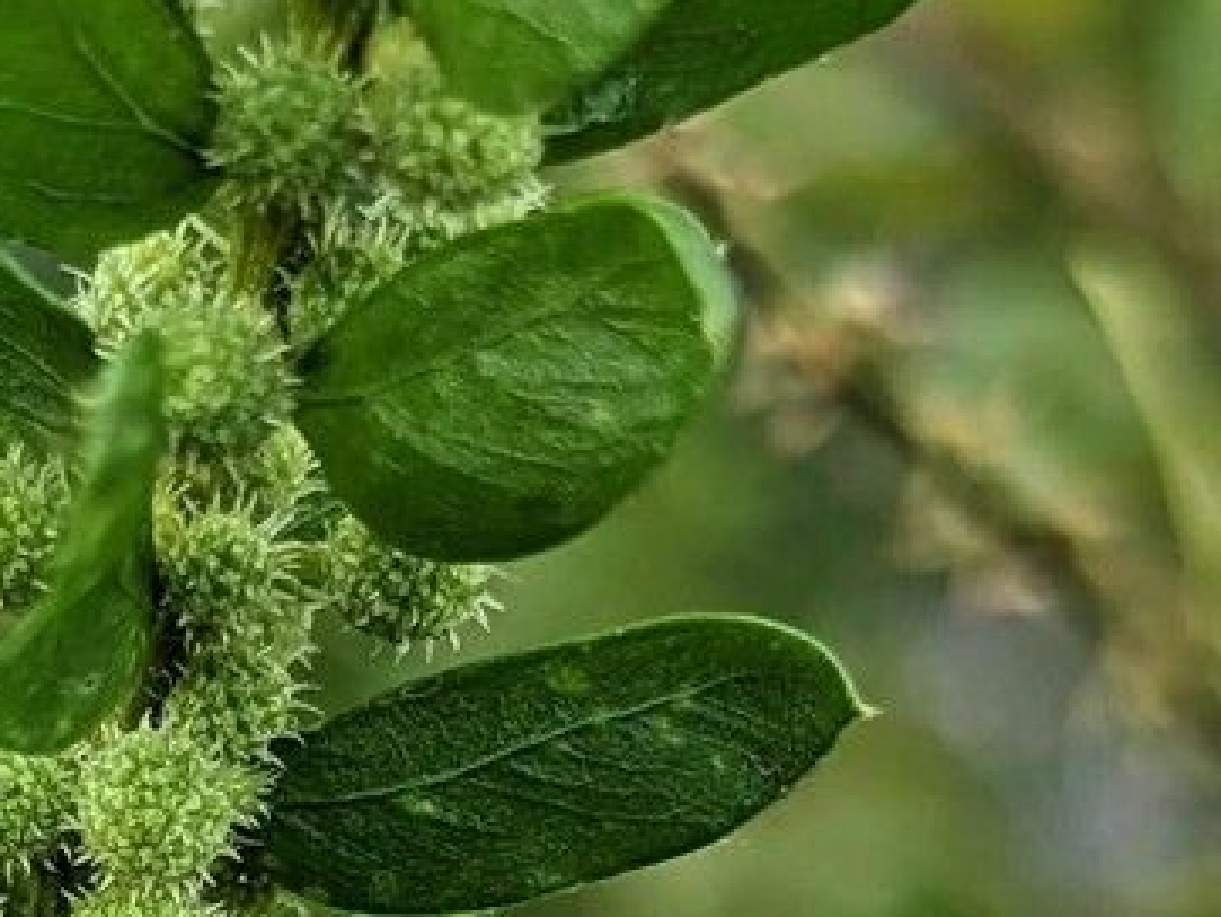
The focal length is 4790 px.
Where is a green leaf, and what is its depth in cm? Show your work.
Position in the image: (556, 766)
Edge pixels: (265, 847), (847, 685)
Apparent size = sqrt((847 - 265)^2 + (847 - 685)^2) = 604 px
Actual size: about 1.8 cm
Depth = focal length * actual size / apparent size = 4790 * 1.8 / 604 = 14.3 cm
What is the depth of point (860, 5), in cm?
13.3
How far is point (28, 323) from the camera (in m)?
0.14
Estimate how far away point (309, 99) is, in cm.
13.4
